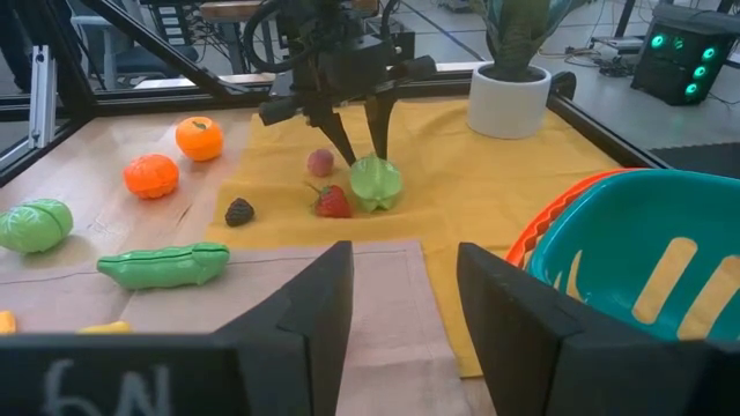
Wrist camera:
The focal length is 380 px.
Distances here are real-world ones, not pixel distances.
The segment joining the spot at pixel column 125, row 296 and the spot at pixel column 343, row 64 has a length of 25.2 cm.
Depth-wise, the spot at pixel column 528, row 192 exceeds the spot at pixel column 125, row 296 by 10.3 cm.
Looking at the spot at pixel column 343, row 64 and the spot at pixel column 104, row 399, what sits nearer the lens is the spot at pixel column 104, row 399.
